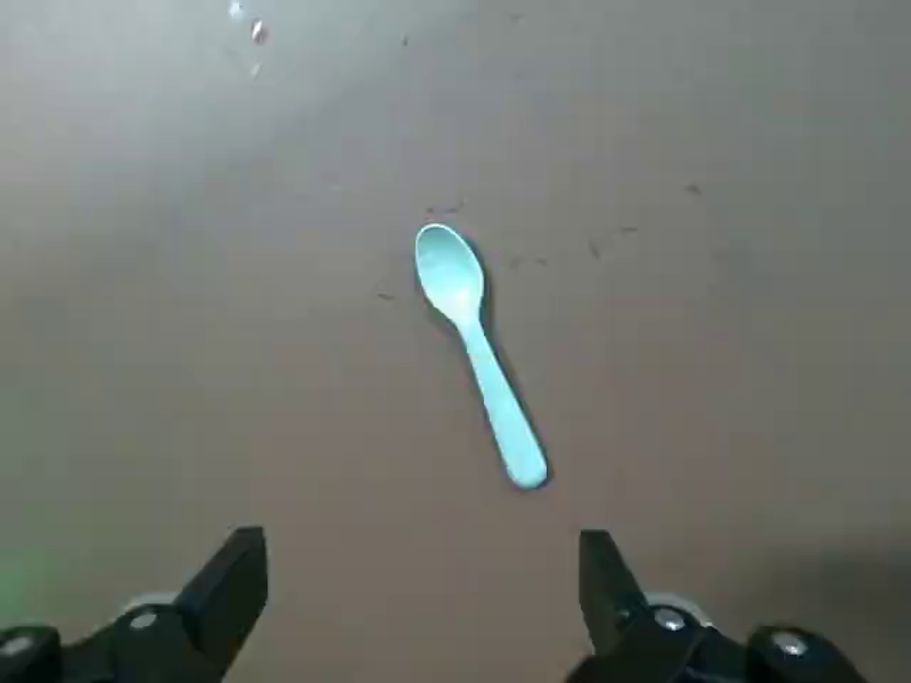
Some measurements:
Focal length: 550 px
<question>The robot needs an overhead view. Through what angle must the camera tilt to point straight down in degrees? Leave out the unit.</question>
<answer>17</answer>
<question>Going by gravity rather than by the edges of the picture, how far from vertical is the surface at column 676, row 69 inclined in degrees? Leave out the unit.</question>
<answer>90</answer>
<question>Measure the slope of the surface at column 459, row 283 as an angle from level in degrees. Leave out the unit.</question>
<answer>3</answer>
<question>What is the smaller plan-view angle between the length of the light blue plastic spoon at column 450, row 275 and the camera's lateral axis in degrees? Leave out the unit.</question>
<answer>65</answer>
